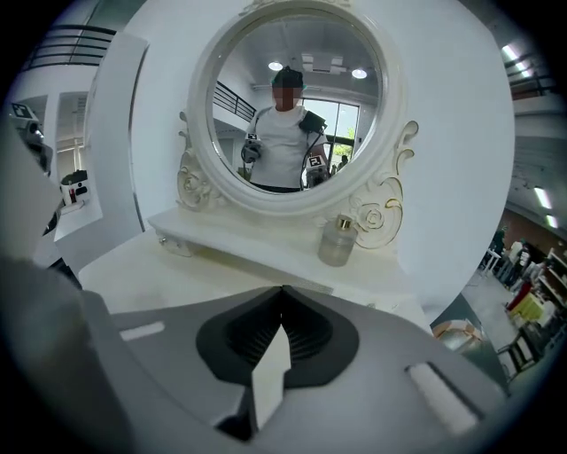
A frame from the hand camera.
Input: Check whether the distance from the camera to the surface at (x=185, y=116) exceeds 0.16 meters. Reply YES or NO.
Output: YES
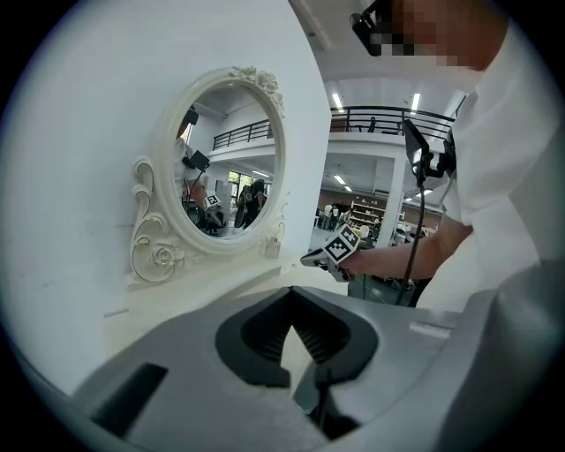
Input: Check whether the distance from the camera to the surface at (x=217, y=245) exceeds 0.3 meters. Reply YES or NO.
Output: YES
